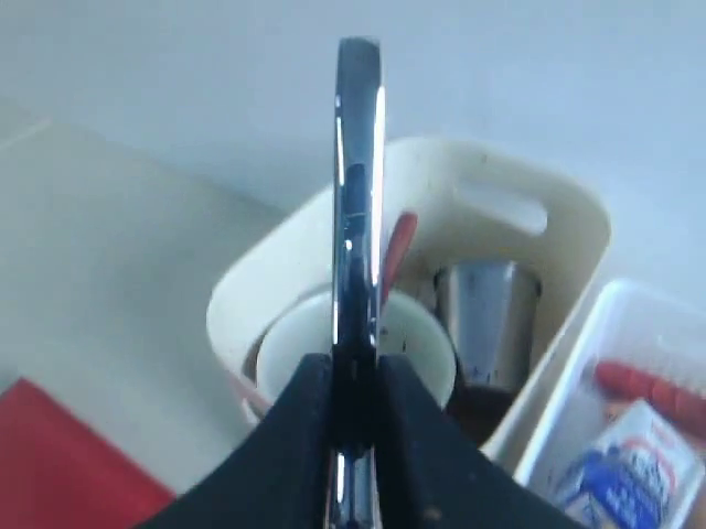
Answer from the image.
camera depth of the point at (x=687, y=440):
36.4 centimetres
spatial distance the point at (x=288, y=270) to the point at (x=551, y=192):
19.1 centimetres
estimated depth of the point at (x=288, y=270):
36.8 centimetres
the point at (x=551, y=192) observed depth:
38.2 centimetres
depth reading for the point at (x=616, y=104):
33.9 centimetres
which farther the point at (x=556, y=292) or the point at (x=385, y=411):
the point at (x=556, y=292)
